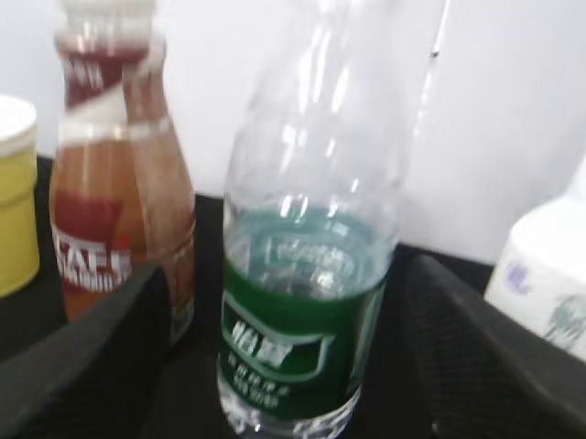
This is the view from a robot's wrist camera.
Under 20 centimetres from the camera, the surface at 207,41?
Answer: no
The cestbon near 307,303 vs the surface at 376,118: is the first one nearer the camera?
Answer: yes
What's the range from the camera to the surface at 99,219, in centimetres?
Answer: 16.2 centimetres
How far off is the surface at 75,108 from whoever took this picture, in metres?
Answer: 0.156 metres
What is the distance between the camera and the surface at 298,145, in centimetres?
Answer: 31.9 centimetres
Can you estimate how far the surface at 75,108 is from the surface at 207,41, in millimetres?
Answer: 168 millimetres
